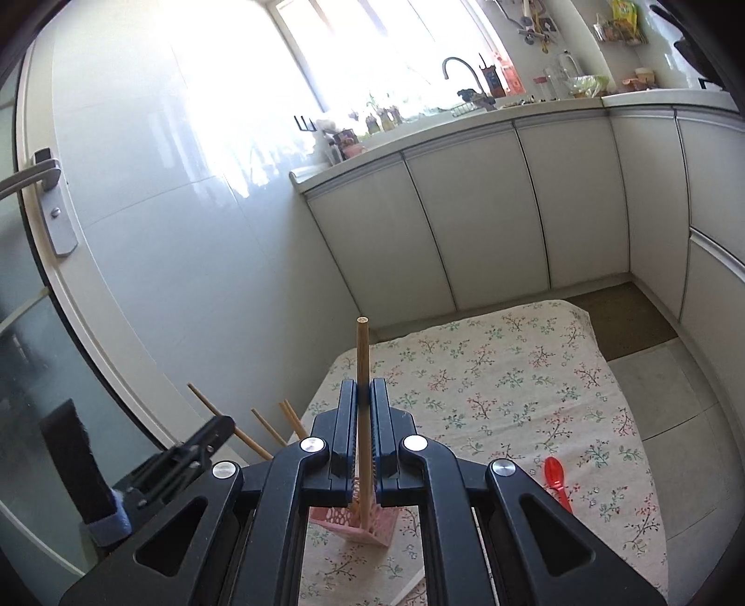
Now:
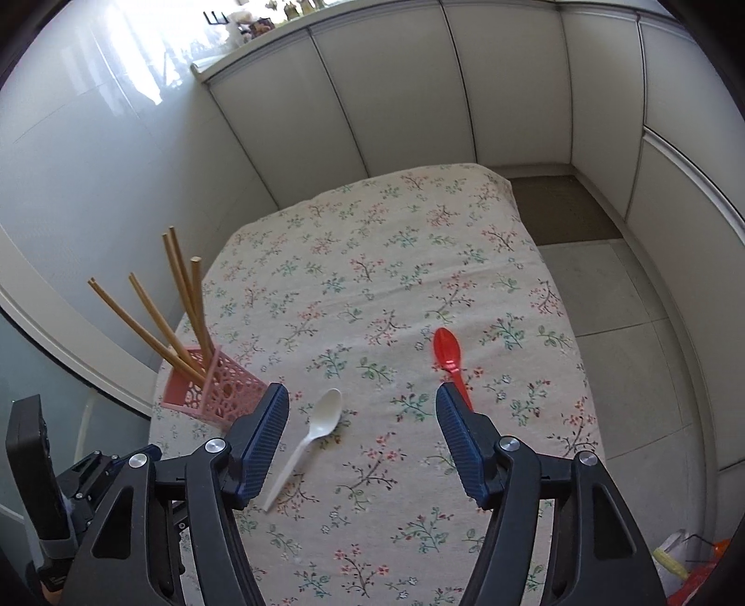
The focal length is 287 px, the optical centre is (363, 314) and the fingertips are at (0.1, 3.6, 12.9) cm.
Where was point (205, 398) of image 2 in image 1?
[362, 519]
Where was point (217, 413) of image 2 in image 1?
[369, 530]
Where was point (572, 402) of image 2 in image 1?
[642, 498]
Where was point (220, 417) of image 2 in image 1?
[369, 533]
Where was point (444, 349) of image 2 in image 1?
[552, 473]
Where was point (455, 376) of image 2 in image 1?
[560, 493]
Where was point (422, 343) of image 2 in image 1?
[534, 470]
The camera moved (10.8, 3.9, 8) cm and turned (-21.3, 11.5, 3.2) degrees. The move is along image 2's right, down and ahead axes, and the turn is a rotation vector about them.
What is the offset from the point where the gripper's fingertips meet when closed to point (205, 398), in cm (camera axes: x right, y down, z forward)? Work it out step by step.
In image 1: (362, 519)
Lens distortion: too large to triangulate
Estimated depth ≈ 23.7 cm
Right of the camera ≈ -15.3 cm
Down from the camera ≈ 8.1 cm
Offset = (right, down, depth) - fingertips = (-15.3, 8.1, 23.7) - (0.1, 3.6, 12.9) = (-15.4, 4.5, 10.8) cm
Between the fingers? no
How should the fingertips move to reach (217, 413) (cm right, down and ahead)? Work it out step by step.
In image 1: (369, 530)
Lens distortion: too large to triangulate
Estimated depth ≈ 25.5 cm
Right of the camera ≈ -15.1 cm
Down from the camera ≈ 10.2 cm
Offset = (right, down, depth) - fingertips = (-15.1, 10.2, 25.5) - (0.1, 3.6, 12.9) = (-15.2, 6.6, 12.6) cm
Between the fingers? no
